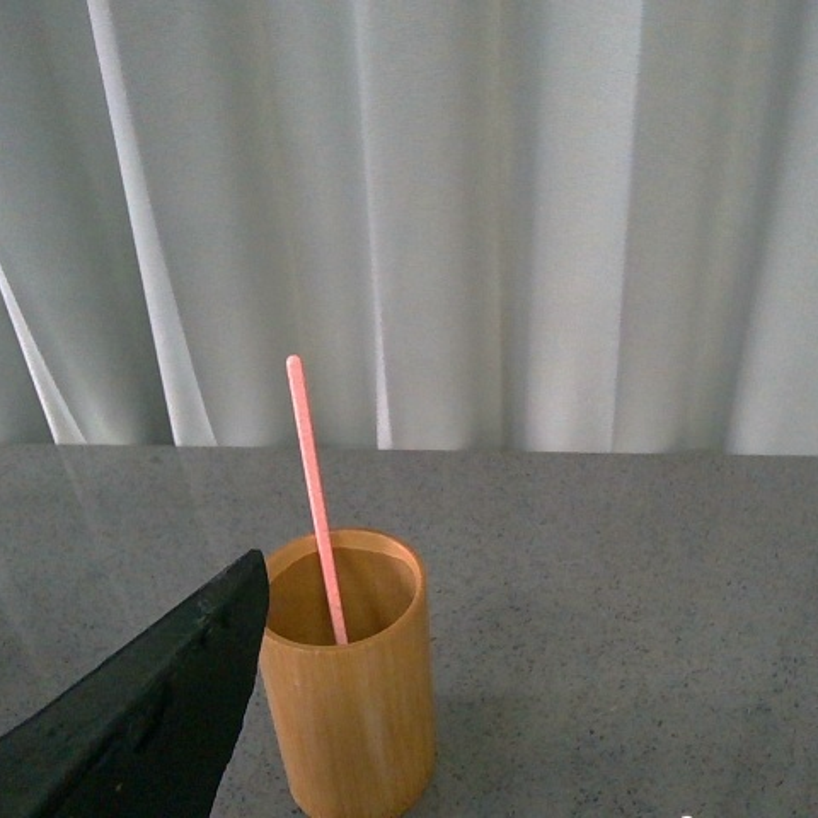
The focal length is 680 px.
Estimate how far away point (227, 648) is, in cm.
8.5
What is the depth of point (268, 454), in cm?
64.8
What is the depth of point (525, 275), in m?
0.583
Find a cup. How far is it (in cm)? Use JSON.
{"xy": [350, 706], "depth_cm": 29.2}
